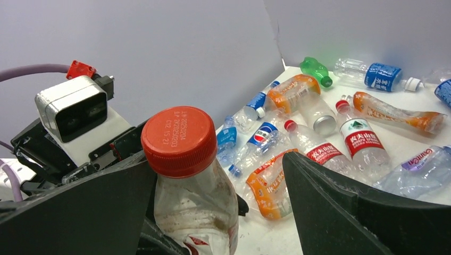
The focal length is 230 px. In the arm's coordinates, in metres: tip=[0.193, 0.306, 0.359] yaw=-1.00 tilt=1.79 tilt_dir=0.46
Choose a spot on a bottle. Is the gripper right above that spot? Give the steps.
Bottle: at (196, 203)
Spot straight below the gripper: (219, 155)
Offset right in the image ≈ -0.015 m
Offset up in the image ≈ -0.029 m
Image right, in the arm's axes = (cos(yaw), sin(yaw)) = (cos(-1.00), sin(-1.00)) = (0.540, -0.841)
Image up, in the arm's axes = (-sin(yaw), cos(yaw)) = (0.841, 0.540)
Move = offset right × image right + offset up × image up = -0.015 × (0.540, -0.841) + (-0.029) × (0.841, 0.540) = (-0.032, -0.003) m
Target = tip + move = (0.193, 0.306) + (-0.032, -0.003) = (0.161, 0.303) m
Length of the move = √((-0.032)² + (-0.003)²) = 0.032 m
Lined up (within 0.02 m)? 0.032 ≥ 0.02, so no
